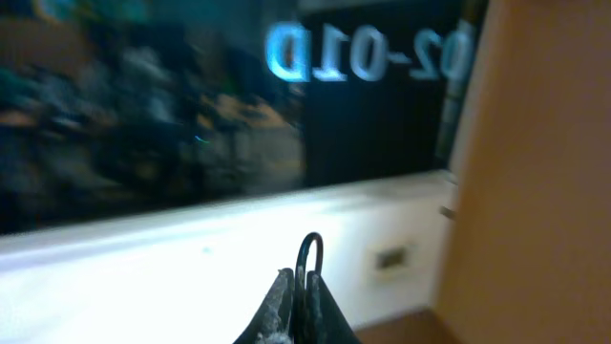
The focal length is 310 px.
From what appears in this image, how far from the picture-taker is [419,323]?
32.50 inches

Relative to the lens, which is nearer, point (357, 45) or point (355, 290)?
point (357, 45)

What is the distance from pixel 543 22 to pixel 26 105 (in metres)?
0.775

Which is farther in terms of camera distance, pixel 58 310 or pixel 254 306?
pixel 254 306

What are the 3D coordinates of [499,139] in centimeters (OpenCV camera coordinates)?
(37.8, -6.1, 59.0)

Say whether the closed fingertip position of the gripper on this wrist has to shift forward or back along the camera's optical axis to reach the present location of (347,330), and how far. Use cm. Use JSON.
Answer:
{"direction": "back", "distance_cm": 3.6}

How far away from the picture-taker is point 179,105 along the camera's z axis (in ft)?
1.534

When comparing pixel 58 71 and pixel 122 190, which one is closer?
pixel 58 71

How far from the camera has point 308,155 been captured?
57.9cm

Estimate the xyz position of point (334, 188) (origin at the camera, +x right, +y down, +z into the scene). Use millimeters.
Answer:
(64, 36, 621)

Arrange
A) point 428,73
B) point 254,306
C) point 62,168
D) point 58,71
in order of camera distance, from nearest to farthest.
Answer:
point 58,71 < point 62,168 < point 428,73 < point 254,306

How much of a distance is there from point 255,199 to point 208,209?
8.5 centimetres

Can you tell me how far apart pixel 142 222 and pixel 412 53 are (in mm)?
560

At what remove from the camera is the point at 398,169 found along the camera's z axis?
665 millimetres

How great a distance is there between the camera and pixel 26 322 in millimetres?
498

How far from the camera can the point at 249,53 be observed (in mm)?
476

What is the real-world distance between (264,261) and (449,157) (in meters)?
0.466

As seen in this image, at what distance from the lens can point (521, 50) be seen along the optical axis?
531 millimetres

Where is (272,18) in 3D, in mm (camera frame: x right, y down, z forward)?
(-46, -231, 468)

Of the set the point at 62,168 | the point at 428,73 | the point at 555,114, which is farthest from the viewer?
the point at 428,73

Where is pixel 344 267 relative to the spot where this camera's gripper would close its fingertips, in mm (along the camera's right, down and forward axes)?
(92, 178, 590)

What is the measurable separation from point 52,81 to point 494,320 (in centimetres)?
90.8

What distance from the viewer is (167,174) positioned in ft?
1.644

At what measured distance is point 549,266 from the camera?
21.63 inches

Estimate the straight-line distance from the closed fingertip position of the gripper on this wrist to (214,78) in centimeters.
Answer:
43.6

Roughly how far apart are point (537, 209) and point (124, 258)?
2.376 ft

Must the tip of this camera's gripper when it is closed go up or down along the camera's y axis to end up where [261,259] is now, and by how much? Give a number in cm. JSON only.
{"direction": "down", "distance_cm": 13.8}
